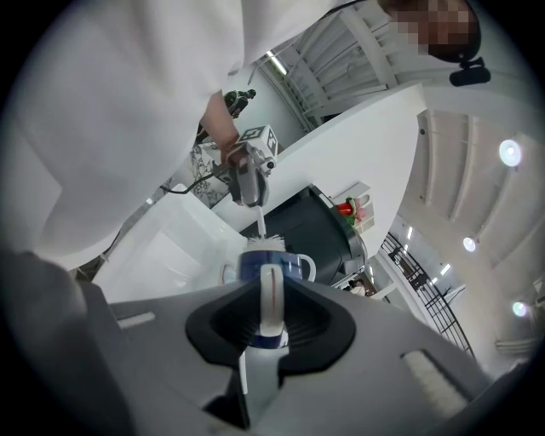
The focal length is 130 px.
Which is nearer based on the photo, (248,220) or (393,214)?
(248,220)

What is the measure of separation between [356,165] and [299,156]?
513 mm

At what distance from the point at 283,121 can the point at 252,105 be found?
1002mm

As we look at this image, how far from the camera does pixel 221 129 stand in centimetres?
28.0

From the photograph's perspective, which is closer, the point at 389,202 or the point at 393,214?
the point at 389,202

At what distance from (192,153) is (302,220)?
3.238 ft

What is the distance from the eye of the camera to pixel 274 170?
0.73 metres

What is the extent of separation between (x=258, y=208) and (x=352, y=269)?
2.022 ft

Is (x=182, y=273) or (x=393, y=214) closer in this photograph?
(x=182, y=273)

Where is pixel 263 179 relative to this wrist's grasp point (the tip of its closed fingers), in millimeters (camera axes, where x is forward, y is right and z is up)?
(177, -18, 134)

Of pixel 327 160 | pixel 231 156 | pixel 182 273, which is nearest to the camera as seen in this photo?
pixel 231 156

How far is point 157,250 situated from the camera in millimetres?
376

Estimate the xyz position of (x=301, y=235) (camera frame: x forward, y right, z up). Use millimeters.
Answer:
(683, 142, -109)

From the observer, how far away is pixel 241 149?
0.823 ft

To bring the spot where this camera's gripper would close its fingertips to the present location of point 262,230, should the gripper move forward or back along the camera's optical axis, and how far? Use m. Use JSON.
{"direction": "forward", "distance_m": 0.097}

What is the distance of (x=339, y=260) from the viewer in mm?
553

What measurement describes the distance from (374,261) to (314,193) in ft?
17.32

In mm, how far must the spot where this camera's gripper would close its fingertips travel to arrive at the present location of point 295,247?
578

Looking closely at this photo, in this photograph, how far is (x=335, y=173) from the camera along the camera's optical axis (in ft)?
2.71

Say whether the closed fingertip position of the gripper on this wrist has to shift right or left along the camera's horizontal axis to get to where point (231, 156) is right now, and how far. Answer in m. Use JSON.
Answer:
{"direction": "left", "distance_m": 0.088}

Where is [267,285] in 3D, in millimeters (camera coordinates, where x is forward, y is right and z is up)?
(96, -6, -57)

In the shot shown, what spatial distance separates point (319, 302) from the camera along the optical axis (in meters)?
0.07

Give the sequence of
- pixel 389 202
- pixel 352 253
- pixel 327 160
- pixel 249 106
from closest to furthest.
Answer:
pixel 352 253 < pixel 327 160 < pixel 389 202 < pixel 249 106

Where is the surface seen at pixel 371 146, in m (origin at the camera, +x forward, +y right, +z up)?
(0.751, 0.715, 0.505)

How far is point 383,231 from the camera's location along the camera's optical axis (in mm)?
2553

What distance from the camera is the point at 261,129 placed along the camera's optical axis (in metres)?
0.27

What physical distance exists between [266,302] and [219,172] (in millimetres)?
279
